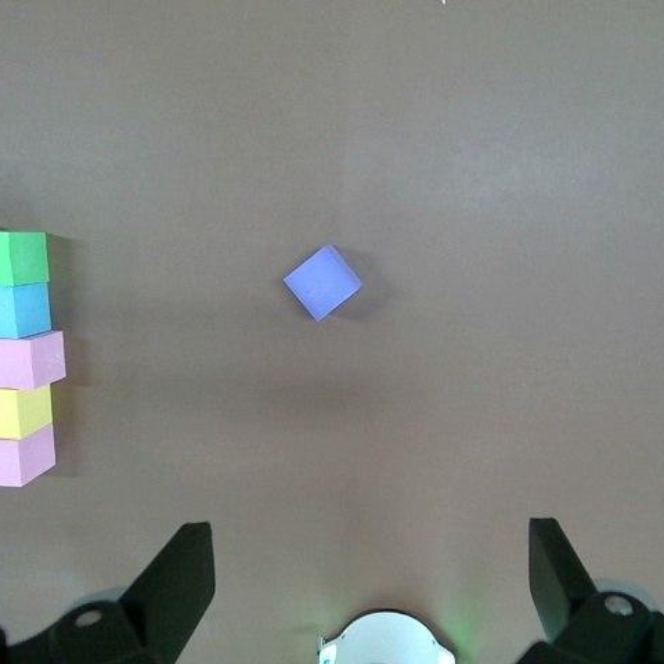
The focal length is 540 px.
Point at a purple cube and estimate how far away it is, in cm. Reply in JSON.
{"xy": [31, 363], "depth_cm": 61.4}
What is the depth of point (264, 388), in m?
0.679
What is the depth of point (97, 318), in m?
0.665
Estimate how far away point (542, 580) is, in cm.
14.1
